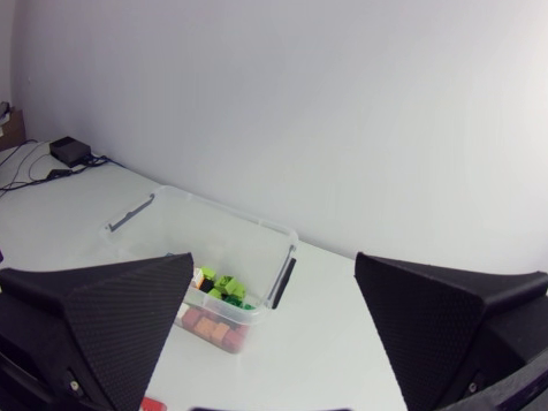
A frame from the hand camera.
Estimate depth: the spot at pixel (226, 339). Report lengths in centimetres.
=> 36.6 cm
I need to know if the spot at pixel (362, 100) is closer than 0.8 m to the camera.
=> yes
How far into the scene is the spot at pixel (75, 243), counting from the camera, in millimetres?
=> 511 mm
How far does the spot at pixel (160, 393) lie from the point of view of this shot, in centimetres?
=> 30.2 cm
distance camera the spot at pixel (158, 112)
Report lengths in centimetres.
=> 69.7 cm
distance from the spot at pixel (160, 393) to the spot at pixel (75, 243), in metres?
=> 0.427 m
